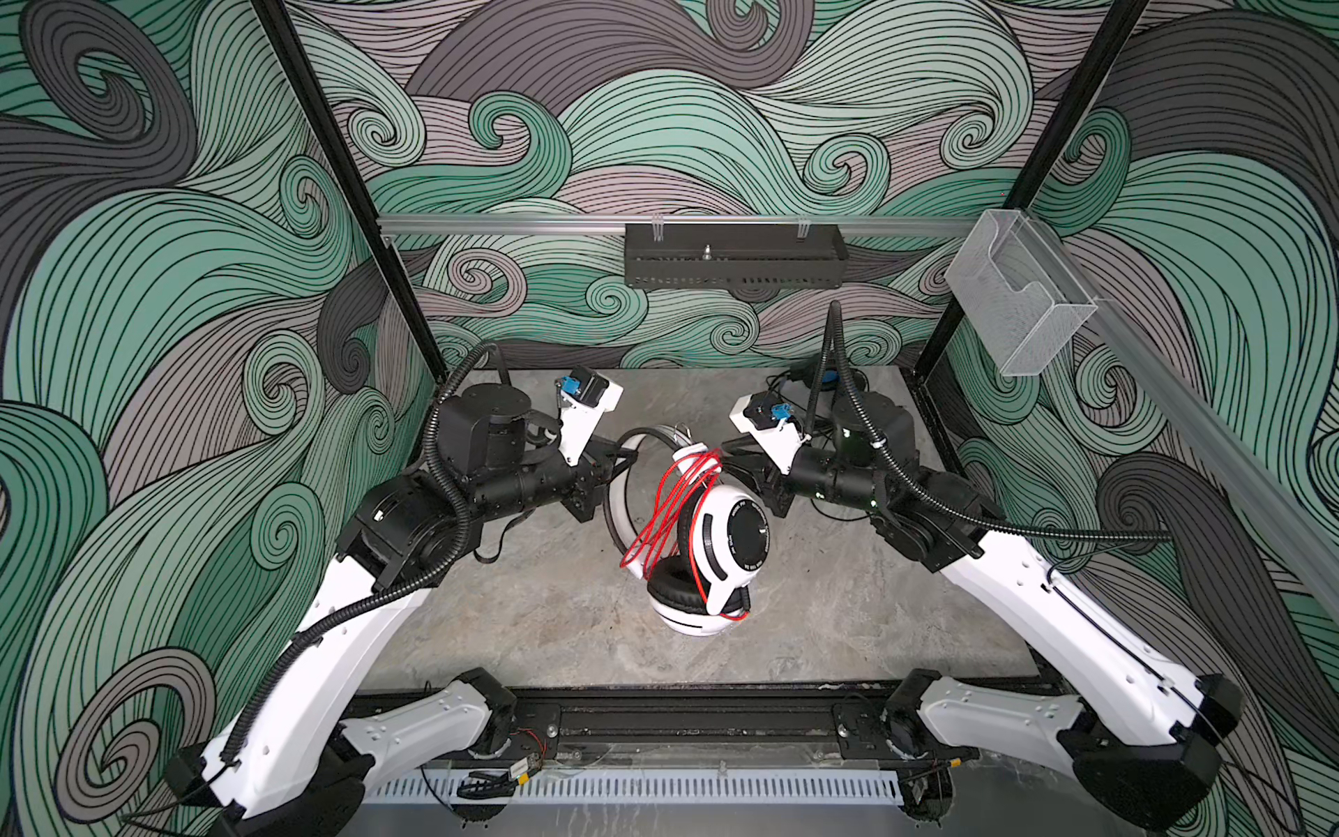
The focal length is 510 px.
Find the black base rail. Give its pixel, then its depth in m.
(556, 725), 0.750 m
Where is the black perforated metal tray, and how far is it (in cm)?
(786, 256), 99.1 cm
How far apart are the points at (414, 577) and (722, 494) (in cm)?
26.8
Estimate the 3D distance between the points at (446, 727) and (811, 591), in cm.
60.3
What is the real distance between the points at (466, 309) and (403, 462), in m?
0.372
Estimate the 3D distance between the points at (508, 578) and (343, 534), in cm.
55.7
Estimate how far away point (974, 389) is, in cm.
109.9
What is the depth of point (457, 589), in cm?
89.3
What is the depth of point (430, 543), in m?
0.382
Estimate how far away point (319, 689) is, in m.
0.364
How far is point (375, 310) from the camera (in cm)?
101.6
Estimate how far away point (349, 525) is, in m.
0.392
